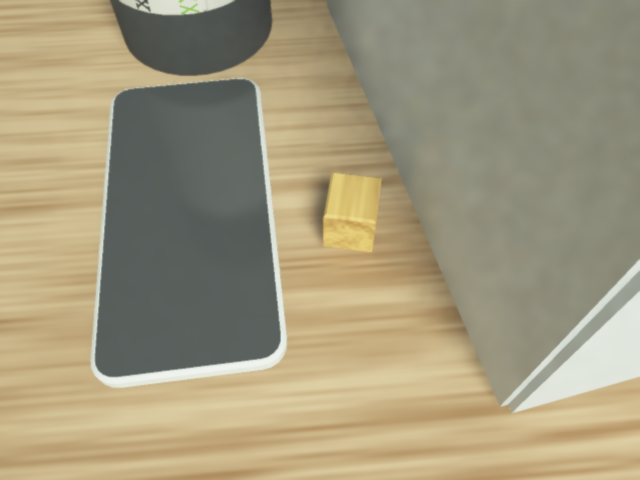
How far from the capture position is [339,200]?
0.807 feet

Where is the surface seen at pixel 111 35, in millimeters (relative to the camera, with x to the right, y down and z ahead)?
(-122, -120, 339)

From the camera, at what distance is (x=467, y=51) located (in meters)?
0.184

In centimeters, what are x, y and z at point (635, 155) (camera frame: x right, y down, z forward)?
(6.6, -1.8, 12.0)

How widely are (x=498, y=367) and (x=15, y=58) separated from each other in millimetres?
305

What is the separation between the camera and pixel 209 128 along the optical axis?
0.290 meters

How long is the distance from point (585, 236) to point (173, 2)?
0.225 m

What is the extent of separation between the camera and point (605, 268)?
0.457 ft

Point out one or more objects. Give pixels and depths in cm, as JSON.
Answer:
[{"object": "phone", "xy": [187, 238], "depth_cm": 25.7}]

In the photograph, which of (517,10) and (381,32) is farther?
(381,32)

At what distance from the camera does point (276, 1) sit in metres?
0.355

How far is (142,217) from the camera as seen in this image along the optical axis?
263 mm

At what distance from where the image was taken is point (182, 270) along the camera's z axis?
24.8cm

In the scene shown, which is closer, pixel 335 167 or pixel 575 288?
pixel 575 288

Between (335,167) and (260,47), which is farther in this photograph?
(260,47)

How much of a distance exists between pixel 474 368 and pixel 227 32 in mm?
208

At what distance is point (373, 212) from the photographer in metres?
0.243

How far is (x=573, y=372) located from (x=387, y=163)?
0.137 meters
